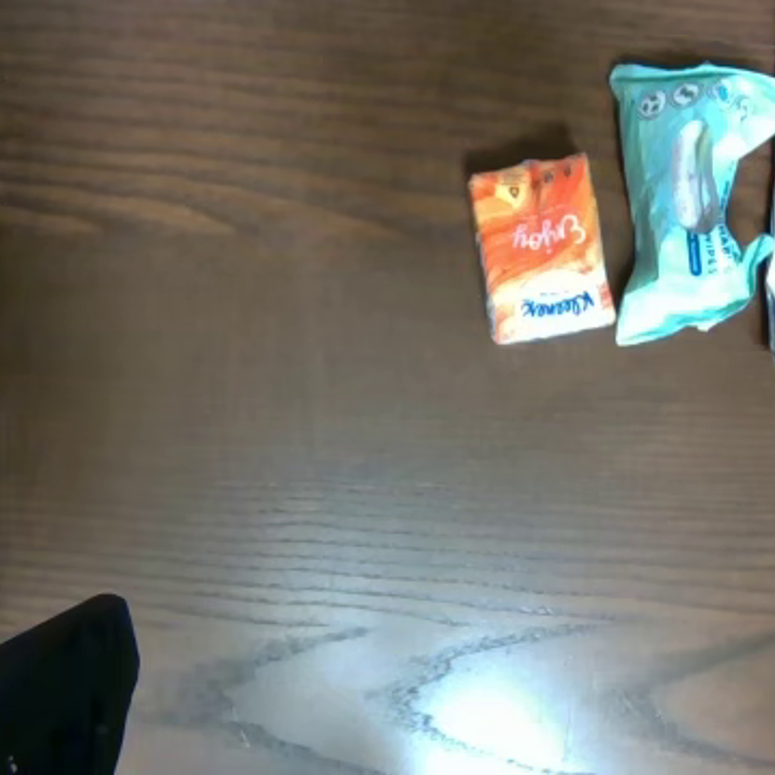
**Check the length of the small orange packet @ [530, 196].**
7.5 cm.

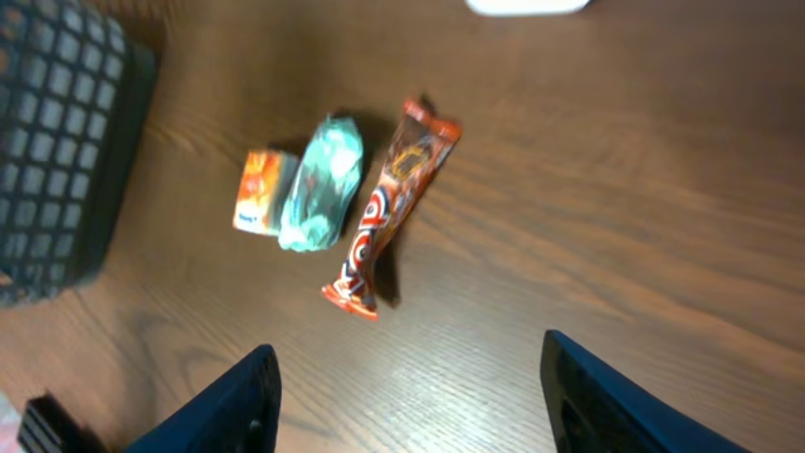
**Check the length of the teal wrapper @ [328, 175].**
11.4 cm.

